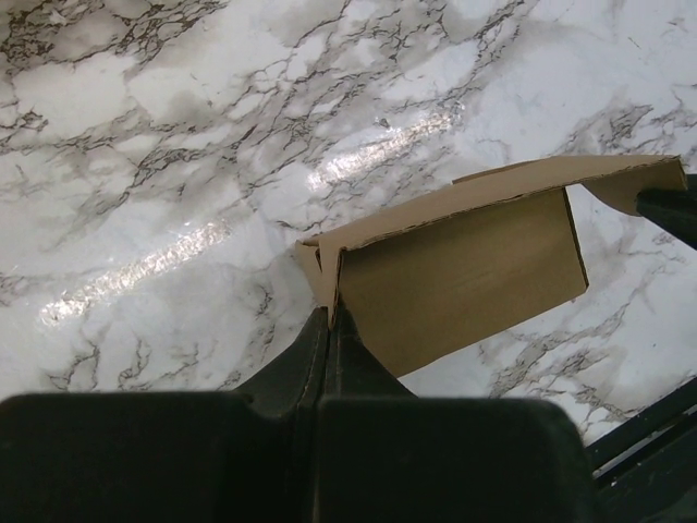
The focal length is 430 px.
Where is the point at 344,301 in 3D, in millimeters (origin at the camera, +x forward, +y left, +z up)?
(161, 3, -13)

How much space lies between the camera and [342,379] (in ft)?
0.284

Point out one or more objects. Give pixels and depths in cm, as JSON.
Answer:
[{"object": "counter", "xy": [163, 131], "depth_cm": 24.9}, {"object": "paper box", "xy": [463, 272], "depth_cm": 17.5}]

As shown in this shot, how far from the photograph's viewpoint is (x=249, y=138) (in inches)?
10.17

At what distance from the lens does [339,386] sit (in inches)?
3.25

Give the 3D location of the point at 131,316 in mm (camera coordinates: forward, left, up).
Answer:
(249, 129, -29)

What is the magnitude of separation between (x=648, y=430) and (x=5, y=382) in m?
0.438

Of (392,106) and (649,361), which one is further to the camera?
(649,361)

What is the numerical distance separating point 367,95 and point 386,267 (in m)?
0.152

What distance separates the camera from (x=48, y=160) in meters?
0.237

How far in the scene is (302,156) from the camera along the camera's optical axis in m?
0.265

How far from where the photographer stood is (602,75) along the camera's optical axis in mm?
305

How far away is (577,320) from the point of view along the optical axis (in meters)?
0.309

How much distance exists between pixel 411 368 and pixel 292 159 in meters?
0.153

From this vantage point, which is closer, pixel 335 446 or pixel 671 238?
pixel 335 446

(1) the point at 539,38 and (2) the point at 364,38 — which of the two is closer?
(2) the point at 364,38

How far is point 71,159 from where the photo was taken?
0.785 ft

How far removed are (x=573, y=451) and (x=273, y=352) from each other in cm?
24.7
